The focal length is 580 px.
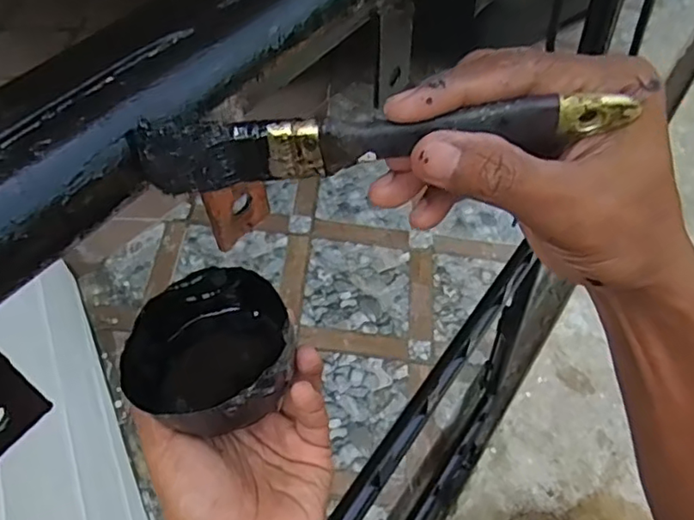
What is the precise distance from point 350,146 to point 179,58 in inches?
3.22

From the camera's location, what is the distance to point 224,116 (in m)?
0.244

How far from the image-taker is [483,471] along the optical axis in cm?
146.0

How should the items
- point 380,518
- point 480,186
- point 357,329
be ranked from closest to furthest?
point 480,186
point 380,518
point 357,329

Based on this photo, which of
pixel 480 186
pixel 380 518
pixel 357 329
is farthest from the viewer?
pixel 357 329

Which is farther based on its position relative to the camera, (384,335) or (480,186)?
(384,335)

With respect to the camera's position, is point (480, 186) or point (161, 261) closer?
point (480, 186)

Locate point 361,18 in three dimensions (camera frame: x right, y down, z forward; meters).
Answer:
(0.007, -0.126, 0.304)

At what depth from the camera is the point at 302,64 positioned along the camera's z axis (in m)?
0.280

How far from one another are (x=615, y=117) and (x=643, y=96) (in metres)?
0.013

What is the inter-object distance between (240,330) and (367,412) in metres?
1.235

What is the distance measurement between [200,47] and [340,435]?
1.359 m

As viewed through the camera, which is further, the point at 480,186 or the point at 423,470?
the point at 423,470

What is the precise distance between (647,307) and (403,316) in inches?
57.05

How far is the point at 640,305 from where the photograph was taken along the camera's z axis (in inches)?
9.50

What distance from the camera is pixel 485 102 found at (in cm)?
20.0

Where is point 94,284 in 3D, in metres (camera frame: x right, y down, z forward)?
(-0.707, 0.069, 1.638)

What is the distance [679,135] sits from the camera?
221.6cm

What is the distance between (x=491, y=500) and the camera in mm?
1420

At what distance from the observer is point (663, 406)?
0.872 feet

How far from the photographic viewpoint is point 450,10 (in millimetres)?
1660

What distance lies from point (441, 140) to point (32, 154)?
0.454 ft

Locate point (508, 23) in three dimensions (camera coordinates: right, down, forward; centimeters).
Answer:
(45.1, -66.2, 163.6)
